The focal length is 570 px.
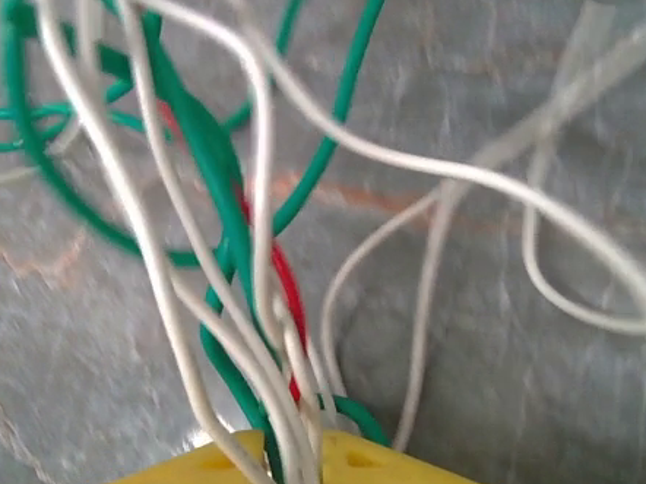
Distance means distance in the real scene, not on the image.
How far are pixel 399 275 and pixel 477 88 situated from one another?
0.040 meters

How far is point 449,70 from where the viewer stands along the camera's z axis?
0.117 m

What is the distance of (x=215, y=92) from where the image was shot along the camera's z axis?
144 mm

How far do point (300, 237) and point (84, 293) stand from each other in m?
0.063

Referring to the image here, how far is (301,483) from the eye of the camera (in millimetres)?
73

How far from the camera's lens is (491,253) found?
103 millimetres

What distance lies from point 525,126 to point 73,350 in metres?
0.116

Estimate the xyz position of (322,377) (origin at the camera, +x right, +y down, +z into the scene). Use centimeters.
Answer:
(0.0, 2.6, 11.0)

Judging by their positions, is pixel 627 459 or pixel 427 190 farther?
pixel 427 190

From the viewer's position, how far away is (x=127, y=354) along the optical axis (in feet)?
0.435

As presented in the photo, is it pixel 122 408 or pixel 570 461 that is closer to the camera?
pixel 570 461

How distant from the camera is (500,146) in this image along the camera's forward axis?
10.8 centimetres

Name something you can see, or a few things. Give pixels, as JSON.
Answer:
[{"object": "red strand", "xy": [287, 282]}]

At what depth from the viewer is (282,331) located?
0.268 feet

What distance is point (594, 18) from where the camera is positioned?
108 millimetres

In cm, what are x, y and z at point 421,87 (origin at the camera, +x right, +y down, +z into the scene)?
(2.0, -3.2, 11.9)

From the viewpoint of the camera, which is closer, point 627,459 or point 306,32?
point 627,459

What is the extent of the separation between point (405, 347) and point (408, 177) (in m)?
0.033
